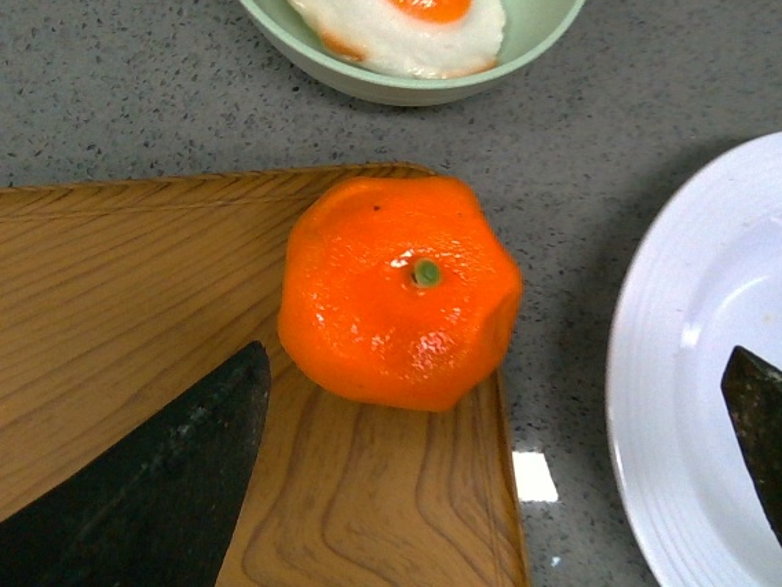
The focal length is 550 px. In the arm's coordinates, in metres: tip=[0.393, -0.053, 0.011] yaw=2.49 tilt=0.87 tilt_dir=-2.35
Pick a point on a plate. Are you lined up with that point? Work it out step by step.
Plate: pixel (760, 256)
Where the gripper would land if lowered straight down: (448, 390)
Gap right in the image ≈ 0.138 m
Gap up in the image ≈ 0.063 m
Image right, in the arm's axes = (cos(yaw), sin(yaw)) = (cos(2.49), sin(2.49)) = (-0.795, 0.606)
Image up, in the arm's axes = (-sin(yaw), cos(yaw)) = (-0.606, -0.795)
Move = gap right * image right + gap up * image up = 0.138 * (-0.795, 0.606) + 0.063 * (-0.606, -0.795) = (-0.148, 0.034) m
Target = tip + move = (0.393, -0.053) + (-0.148, 0.034) = (0.245, -0.019) m
Distance to move = sqrt((-0.148)^2 + 0.034^2) = 0.152 m
Lined up (within 0.02 m)? 0.152 >= 0.02, so no
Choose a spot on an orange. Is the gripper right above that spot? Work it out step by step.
Orange: pixel (402, 290)
Where the gripper would land if lowered straight down: (448, 390)
Gap right in the image ≈ -0.015 m
Gap up in the image ≈ 0.024 m
Image right, in the arm's axes = (cos(yaw), sin(yaw)) = (cos(2.49), sin(2.49)) = (-0.795, 0.606)
Image up, in the arm's axes = (-sin(yaw), cos(yaw)) = (-0.606, -0.795)
Move = gap right * image right + gap up * image up = -0.015 * (-0.795, 0.606) + 0.024 * (-0.606, -0.795) = (-0.003, -0.028) m
Target = tip + move = (0.393, -0.053) + (-0.003, -0.028) = (0.390, -0.081) m
Distance to move = sqrt((-0.003)^2 + (-0.028)^2) = 0.028 m
Lined up (within 0.02 m)? 0.028 >= 0.02, so no
